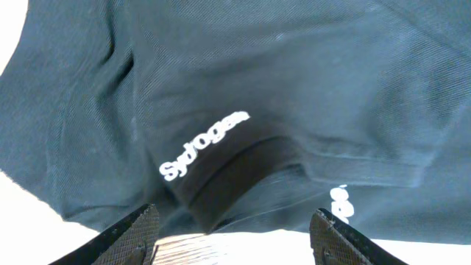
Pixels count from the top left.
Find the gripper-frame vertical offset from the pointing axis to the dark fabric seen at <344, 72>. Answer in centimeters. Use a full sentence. The up/down offset of the dark fabric seen at <344, 72> from the tool axis, in the gripper's frame, is 4.3 centimeters up.
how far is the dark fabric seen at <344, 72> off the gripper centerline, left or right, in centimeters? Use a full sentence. Measured left/right from the fingertips, the dark fabric seen at <344, 72> sits 6.3 centimeters right.
